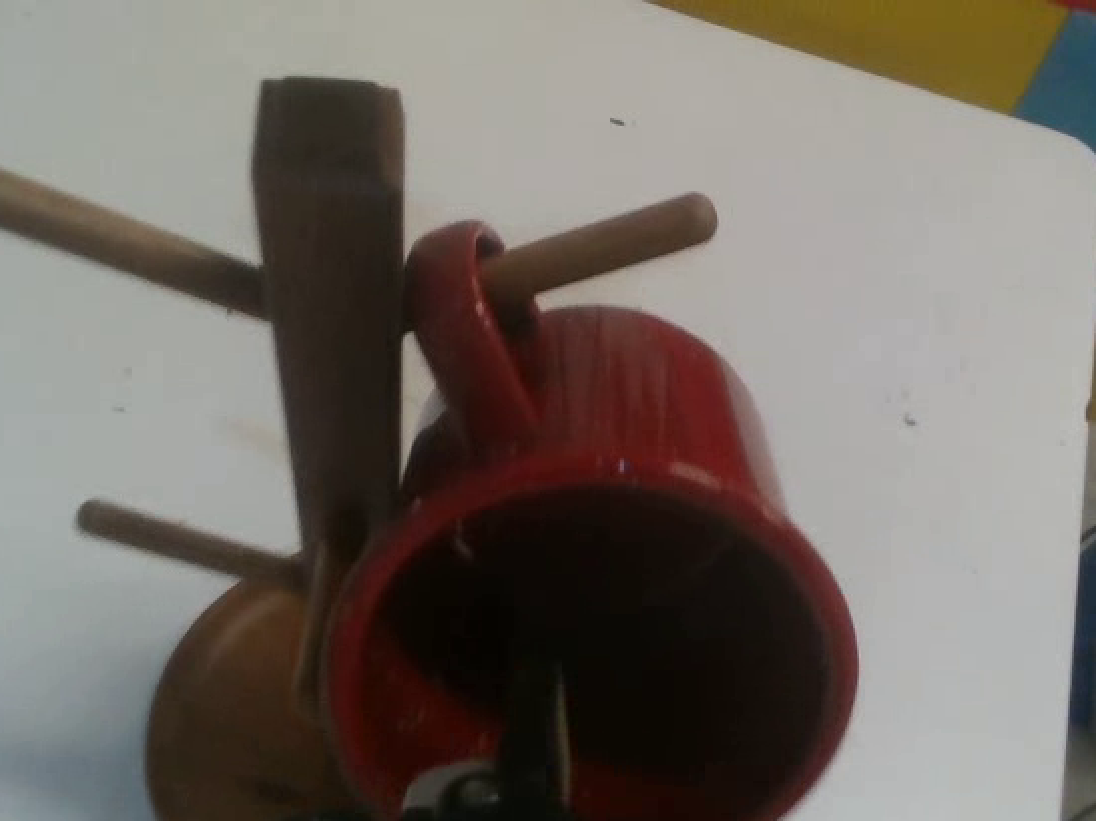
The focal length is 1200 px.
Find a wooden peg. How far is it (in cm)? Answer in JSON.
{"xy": [600, 244], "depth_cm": 21.3}
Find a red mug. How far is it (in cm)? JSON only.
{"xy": [630, 598], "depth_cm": 30.6}
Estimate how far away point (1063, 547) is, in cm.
55.2
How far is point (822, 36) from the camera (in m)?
0.988
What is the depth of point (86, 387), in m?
0.513
